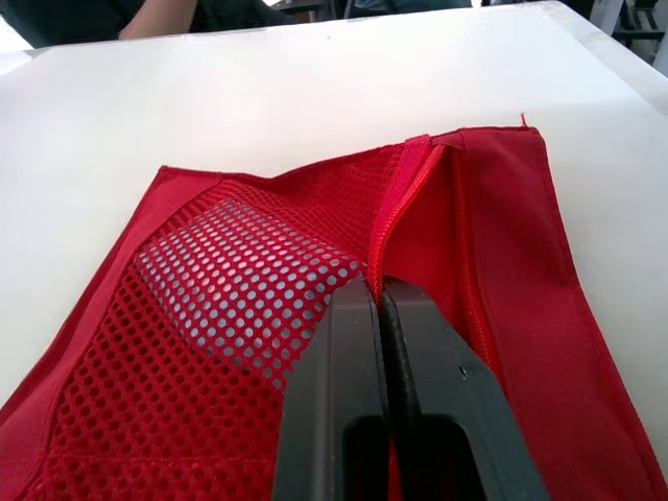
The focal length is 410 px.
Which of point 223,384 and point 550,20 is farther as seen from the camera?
point 550,20

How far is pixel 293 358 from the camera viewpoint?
0.10m

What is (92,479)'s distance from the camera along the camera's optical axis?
93 millimetres

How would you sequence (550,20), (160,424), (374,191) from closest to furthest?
1. (160,424)
2. (374,191)
3. (550,20)

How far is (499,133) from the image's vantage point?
6.03 inches

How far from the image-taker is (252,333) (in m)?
0.11

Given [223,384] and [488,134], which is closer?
[223,384]

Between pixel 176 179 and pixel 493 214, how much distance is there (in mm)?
146

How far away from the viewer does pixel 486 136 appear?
147 millimetres

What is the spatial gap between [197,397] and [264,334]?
2.3 centimetres

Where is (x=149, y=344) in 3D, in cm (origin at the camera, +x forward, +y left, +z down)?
(11.8, 5.4, 2.7)

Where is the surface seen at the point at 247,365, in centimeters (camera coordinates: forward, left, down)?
(10.5, 2.3, 2.9)

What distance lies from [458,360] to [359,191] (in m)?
0.09

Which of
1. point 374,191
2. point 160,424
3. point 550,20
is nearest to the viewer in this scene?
point 160,424

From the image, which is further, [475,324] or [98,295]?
[98,295]

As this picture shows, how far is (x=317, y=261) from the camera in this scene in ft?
0.38

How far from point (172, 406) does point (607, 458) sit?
0.332ft

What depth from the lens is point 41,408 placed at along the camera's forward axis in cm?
10.7

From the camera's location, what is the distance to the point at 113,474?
9.4 centimetres

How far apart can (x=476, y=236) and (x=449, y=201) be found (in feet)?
0.05

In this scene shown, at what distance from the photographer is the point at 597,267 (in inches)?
5.18

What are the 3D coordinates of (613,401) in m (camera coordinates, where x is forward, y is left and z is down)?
(0.098, -0.067, 0.036)

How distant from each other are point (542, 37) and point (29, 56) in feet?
1.79
